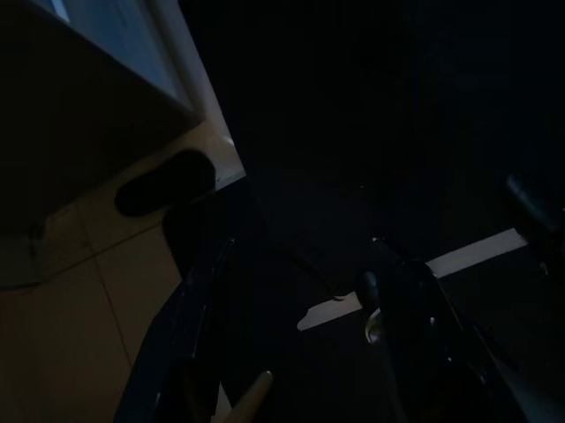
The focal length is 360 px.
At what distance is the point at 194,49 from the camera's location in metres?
0.72

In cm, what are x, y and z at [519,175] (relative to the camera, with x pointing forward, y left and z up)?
(58.4, -38.4, 6.1)

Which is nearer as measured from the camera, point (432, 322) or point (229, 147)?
point (432, 322)

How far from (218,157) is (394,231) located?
356 mm

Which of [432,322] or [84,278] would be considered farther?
[84,278]

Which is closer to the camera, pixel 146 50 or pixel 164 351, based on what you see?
pixel 164 351

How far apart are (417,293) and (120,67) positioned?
19.73 inches

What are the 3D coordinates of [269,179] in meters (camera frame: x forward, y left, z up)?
(0.671, 0.029, 0.062)

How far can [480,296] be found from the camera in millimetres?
595

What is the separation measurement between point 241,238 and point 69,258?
40.5 cm

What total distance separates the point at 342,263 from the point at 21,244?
2.296 feet

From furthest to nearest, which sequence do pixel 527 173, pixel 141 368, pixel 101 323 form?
pixel 101 323
pixel 527 173
pixel 141 368

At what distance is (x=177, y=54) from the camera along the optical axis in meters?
0.72

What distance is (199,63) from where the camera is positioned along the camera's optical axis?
71.9 centimetres

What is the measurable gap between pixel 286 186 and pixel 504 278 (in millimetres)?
399

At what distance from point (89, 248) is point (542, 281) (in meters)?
0.86

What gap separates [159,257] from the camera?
72.2cm

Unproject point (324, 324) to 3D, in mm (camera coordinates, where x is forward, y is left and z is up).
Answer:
(639, -70, -200)

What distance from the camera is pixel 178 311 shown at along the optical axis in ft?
0.24

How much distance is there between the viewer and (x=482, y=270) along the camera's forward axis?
59.7cm

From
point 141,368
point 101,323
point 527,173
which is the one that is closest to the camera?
point 141,368

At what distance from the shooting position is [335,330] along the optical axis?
63.4 cm

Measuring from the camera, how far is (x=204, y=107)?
0.71 m
